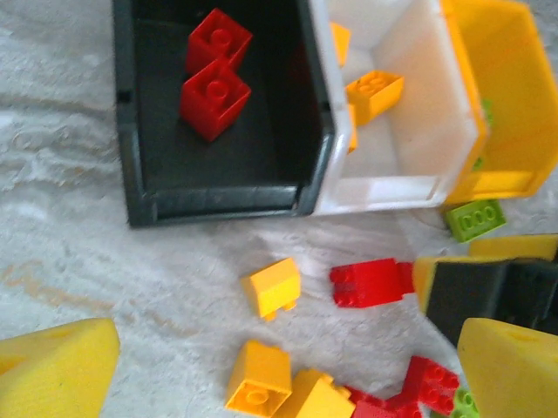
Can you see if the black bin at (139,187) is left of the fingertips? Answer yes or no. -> yes
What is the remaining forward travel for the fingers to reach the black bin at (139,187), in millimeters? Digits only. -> 102
